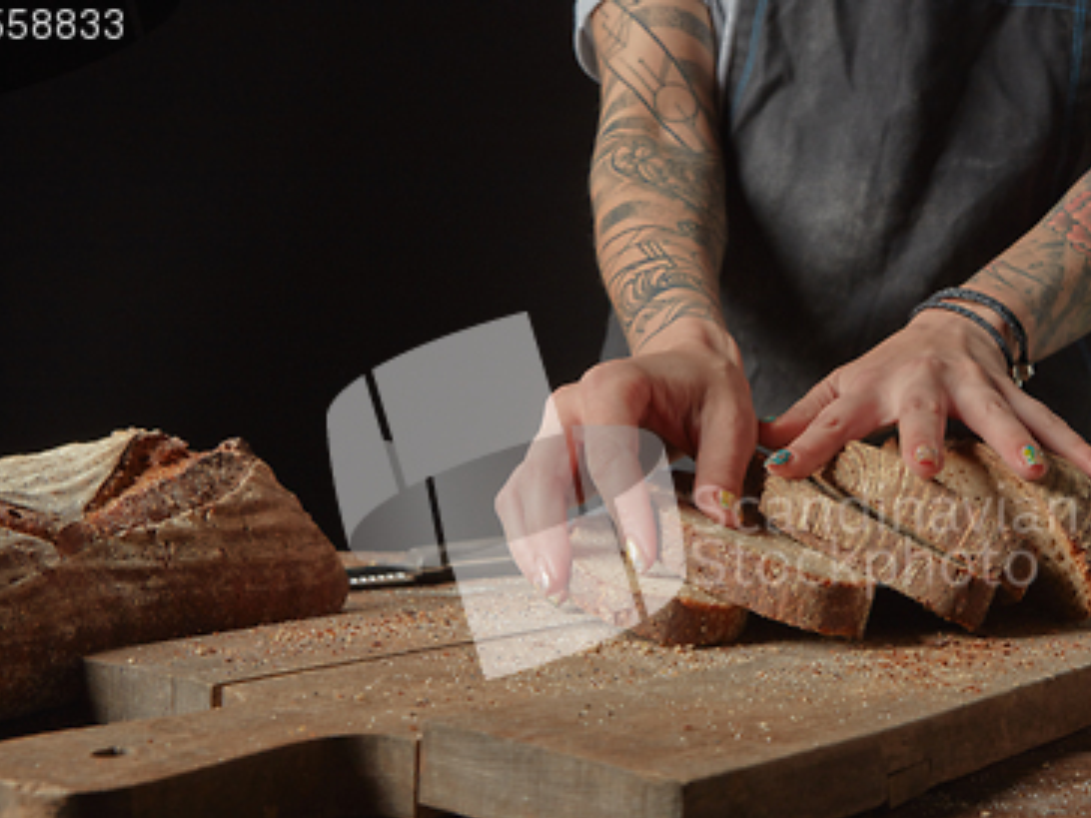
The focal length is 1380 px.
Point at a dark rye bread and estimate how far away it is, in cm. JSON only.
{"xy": [876, 546], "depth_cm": 59.0}
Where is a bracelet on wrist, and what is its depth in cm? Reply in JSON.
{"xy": [987, 328], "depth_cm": 70.3}
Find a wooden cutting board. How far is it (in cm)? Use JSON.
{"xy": [570, 723], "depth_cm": 43.9}
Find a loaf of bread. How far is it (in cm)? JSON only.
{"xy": [960, 528], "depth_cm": 59.1}
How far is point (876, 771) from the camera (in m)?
0.439
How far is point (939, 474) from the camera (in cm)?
61.1
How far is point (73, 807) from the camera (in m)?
0.380
